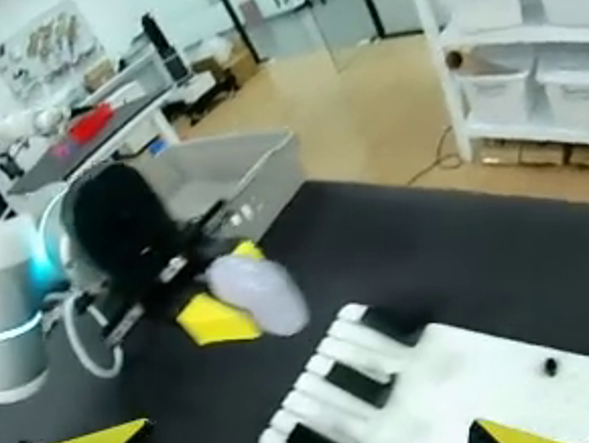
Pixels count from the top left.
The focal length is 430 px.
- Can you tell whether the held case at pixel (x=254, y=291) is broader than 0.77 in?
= yep
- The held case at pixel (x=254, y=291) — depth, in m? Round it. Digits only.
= 0.22
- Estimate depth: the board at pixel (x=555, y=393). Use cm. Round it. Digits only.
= 27
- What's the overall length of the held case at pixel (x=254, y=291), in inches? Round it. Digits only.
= 2
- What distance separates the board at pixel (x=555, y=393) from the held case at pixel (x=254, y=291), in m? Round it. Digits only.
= 0.22
